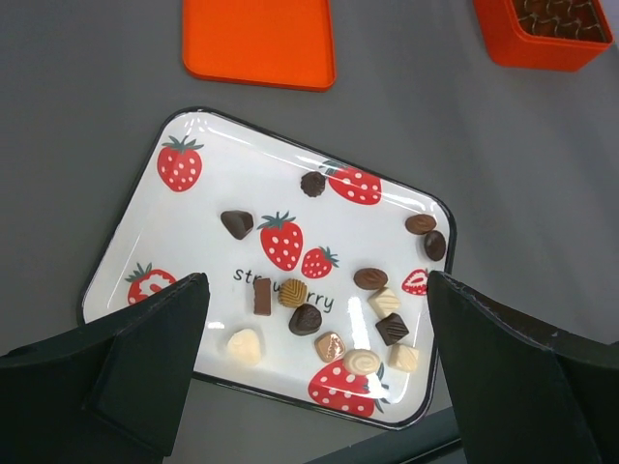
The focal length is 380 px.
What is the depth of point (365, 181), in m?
0.45
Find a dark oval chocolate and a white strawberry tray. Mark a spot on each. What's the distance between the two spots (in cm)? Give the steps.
Dark oval chocolate: at (435, 246), depth ≈ 43.4 cm
White strawberry tray: at (214, 164), depth ≈ 40.8 cm
Difference across the image ≈ 26.3 cm
Depth difference = 43.4 - 40.8 = 2.6 cm
Total distance = √(difference across the image² + depth difference²) = √(26.3² + 2.6²) = 26.4 cm
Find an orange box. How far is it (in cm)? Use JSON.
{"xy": [513, 47], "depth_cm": 54.5}
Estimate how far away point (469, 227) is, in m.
0.47
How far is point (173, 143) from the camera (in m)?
0.40
